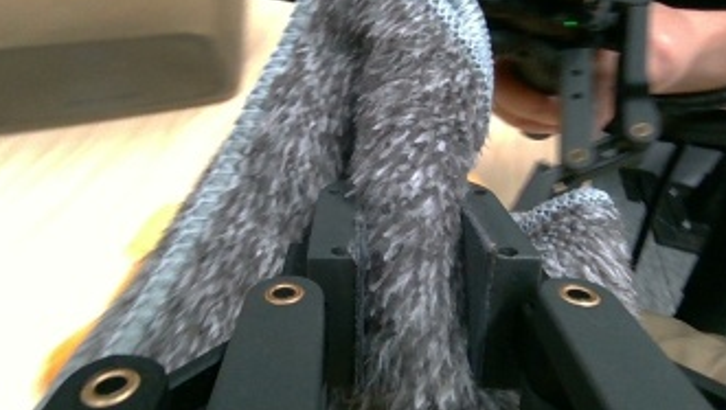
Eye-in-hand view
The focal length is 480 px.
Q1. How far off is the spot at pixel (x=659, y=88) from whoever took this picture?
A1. 27 cm.

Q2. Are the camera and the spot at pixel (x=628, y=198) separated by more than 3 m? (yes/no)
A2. No.

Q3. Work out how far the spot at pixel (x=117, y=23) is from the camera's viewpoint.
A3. 28 cm.

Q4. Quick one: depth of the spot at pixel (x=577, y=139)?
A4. 16 cm.

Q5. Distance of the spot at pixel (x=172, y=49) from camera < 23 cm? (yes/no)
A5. No.

